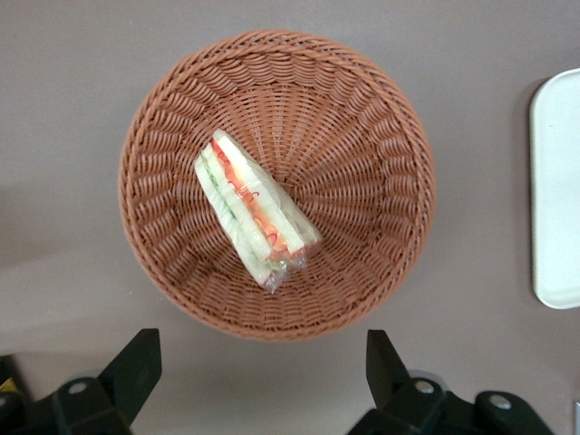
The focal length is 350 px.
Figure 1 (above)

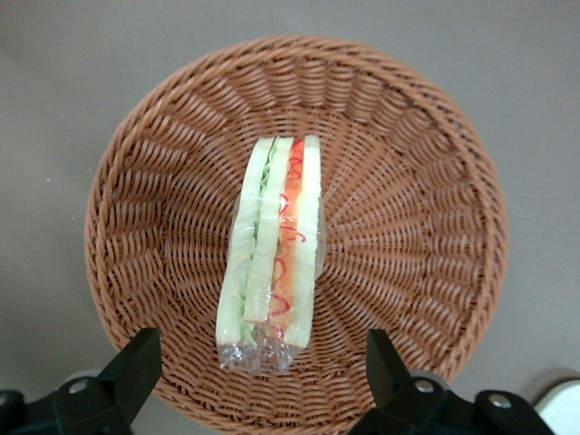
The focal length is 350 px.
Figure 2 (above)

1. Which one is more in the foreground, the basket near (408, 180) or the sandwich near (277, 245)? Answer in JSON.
{"estimate": "sandwich"}
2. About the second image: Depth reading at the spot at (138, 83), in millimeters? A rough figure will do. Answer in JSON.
{"estimate_mm": 277}
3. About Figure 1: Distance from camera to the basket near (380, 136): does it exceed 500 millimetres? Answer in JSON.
{"estimate": false}
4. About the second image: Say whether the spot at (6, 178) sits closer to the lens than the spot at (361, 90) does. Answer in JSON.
{"estimate": false}
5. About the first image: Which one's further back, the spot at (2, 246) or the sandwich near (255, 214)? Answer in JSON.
{"estimate": "spot at (2, 246)"}
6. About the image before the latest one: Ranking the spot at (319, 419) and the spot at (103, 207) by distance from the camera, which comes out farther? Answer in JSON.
{"estimate": "spot at (319, 419)"}
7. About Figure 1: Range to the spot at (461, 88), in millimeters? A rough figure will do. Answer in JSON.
{"estimate_mm": 353}
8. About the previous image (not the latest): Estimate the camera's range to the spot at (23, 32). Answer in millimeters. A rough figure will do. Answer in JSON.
{"estimate_mm": 332}
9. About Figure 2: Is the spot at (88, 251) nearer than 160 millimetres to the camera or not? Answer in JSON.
{"estimate": false}
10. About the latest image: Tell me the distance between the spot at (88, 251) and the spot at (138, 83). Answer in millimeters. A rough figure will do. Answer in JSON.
{"estimate_mm": 137}
